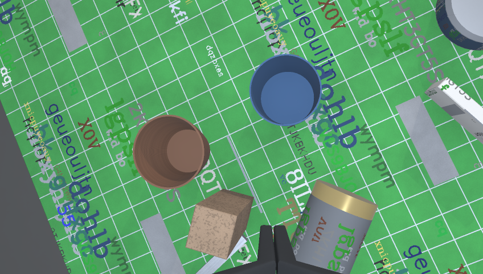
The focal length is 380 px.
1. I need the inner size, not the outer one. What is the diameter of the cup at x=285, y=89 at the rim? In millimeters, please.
66
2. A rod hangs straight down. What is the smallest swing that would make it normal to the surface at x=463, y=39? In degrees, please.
90
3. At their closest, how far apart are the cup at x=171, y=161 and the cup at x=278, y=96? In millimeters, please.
58
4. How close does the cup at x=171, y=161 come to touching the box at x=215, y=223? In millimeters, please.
23
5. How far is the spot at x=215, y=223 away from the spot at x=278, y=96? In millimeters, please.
172
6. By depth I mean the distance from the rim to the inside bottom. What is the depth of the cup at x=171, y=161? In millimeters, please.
65
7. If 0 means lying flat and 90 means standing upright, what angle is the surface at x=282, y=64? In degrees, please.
87
